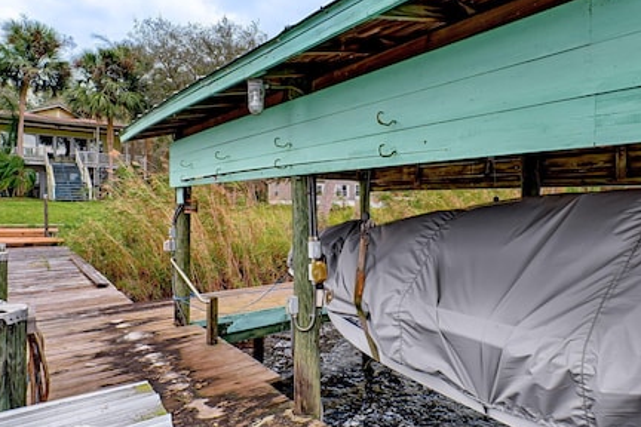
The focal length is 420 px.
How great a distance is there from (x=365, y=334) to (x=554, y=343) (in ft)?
3.66

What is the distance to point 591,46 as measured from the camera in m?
1.28

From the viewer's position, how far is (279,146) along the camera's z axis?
3039 mm

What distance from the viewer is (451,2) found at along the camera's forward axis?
1692 millimetres

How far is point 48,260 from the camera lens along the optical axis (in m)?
8.70

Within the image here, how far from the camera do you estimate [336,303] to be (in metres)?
2.79

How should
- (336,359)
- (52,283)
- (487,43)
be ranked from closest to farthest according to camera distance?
(487,43) < (336,359) < (52,283)

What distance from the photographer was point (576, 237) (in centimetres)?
165

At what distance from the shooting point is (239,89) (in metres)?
3.18

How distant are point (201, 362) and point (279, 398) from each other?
1086mm

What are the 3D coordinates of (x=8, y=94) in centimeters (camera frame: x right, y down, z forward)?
(-1537, -595, 2226)

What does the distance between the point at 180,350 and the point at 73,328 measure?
1512mm

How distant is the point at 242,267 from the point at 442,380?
20.1 ft

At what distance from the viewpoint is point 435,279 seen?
206cm

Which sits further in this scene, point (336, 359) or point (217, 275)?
point (217, 275)

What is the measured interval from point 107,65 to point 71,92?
2.19m

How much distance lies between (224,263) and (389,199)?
4300 mm

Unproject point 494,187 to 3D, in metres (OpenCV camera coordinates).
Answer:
(2.29, -0.34, 5.35)

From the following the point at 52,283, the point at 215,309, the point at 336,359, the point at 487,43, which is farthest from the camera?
the point at 52,283

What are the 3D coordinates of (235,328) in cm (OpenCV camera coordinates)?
(-97, 133, 505)

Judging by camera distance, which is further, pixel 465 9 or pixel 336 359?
pixel 336 359

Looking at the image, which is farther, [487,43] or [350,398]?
[350,398]

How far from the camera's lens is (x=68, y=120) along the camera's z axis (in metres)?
25.0
